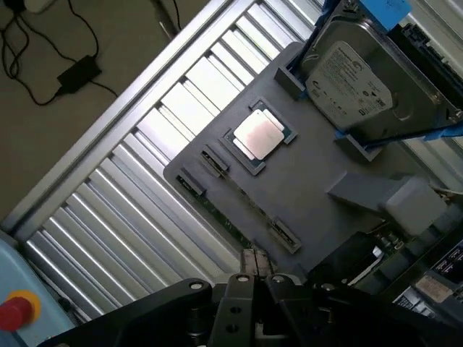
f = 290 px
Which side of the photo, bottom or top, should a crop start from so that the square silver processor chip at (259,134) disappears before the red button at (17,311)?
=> top
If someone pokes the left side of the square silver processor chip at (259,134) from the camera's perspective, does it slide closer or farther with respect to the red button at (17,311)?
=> farther
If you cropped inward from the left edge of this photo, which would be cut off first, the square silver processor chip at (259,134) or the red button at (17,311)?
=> the red button
